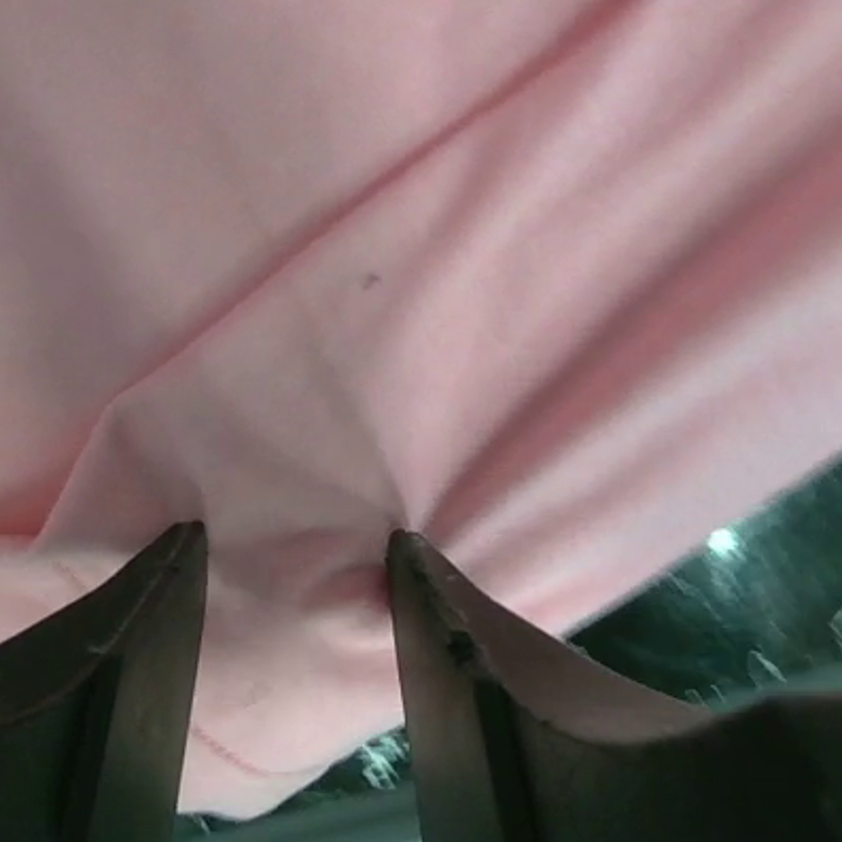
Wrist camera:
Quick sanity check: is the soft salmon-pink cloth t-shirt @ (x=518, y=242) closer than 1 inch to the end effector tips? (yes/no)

No.

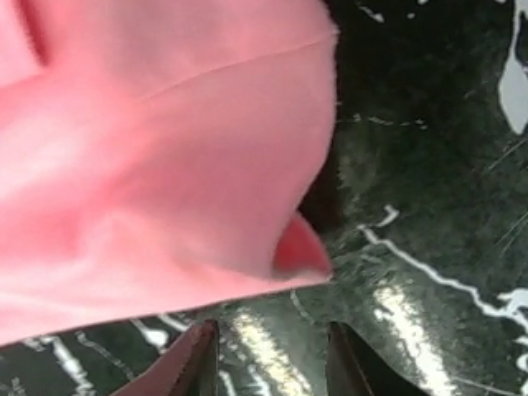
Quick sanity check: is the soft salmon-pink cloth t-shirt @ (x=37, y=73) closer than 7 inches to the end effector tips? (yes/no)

Yes.

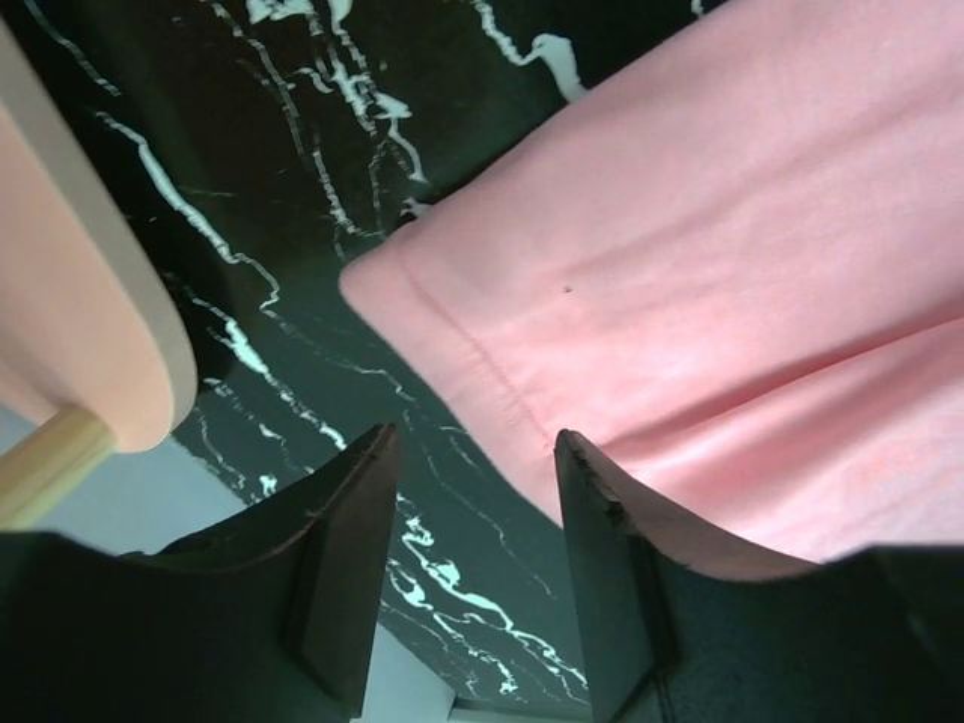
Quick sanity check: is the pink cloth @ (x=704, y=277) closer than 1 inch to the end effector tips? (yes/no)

No.

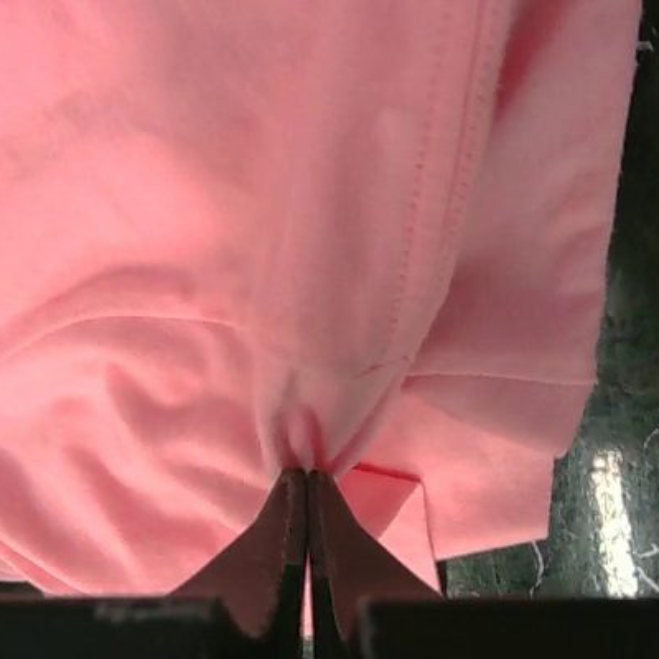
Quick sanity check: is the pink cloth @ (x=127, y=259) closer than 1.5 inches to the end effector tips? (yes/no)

No.

